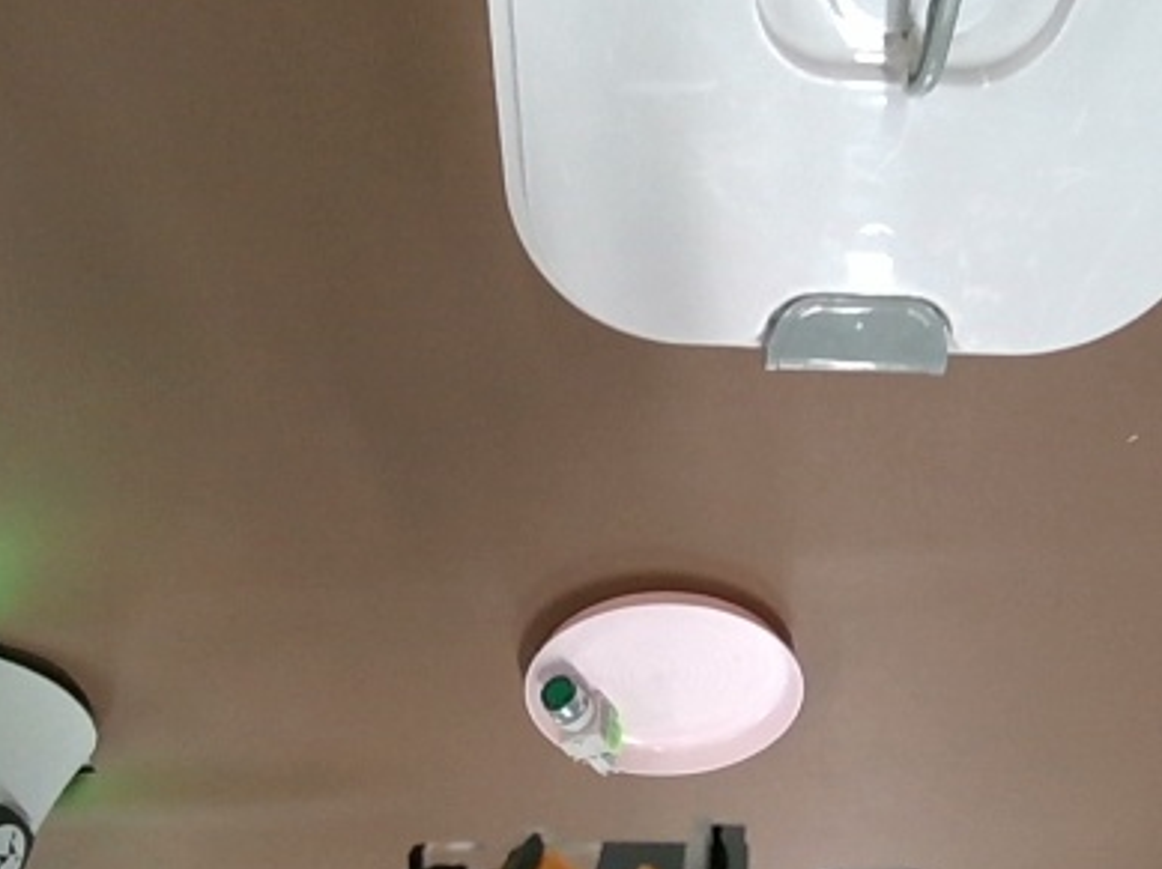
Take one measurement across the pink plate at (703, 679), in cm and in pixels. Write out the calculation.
True span: about 18.0 cm
Opposite edges: (527, 685), (802, 685)
Span in pixels = 802 - 527 = 275 px
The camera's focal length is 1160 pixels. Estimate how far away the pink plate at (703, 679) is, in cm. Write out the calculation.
Depth = focal length * true span / span in pixels = 1160 * 18.0 / 275 = 75.9 cm
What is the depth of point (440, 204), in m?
0.53
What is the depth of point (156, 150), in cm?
50.0
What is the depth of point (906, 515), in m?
0.68
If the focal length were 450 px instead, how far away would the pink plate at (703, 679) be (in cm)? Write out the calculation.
Depth = focal length * true span / span in pixels = 450 * 18.0 / 275 = 29.5 cm
